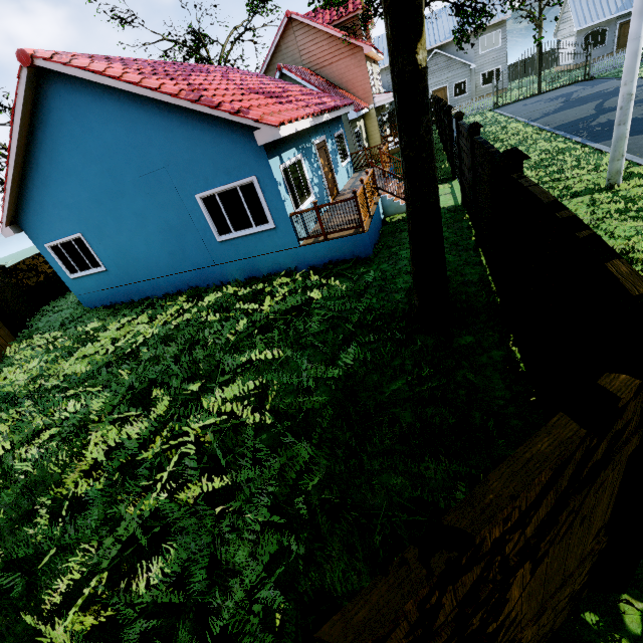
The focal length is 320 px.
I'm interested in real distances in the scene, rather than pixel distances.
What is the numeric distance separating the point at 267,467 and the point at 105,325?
9436mm

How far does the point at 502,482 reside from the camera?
1047 millimetres

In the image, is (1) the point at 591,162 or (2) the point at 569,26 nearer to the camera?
(1) the point at 591,162

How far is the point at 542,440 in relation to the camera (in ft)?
3.68

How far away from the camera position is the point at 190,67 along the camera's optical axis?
37.6 feet

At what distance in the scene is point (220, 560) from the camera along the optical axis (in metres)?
3.59

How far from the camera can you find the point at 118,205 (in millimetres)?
9930

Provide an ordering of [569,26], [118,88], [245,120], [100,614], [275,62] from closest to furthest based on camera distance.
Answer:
[100,614], [245,120], [118,88], [275,62], [569,26]

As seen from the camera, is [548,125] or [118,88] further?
[548,125]

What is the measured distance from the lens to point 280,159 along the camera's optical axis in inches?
344

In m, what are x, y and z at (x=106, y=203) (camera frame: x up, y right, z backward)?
(3.67, -6.66, -9.98)

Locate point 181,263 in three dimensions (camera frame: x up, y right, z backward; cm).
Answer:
(192, -465, -1066)

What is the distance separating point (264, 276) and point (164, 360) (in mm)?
3955

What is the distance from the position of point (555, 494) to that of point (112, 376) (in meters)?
8.76

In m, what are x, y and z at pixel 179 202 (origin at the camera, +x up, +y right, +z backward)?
(3.47, -4.14, -9.37)

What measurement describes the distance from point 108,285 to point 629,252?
590 inches

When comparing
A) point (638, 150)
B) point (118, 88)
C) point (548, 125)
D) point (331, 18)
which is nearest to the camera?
point (118, 88)

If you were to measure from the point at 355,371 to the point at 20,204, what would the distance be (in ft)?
42.5

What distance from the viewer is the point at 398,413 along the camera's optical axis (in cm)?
437

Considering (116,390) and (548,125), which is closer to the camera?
(116,390)

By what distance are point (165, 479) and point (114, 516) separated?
2.36 feet

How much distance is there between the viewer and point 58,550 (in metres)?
4.35

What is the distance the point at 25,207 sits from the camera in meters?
10.9
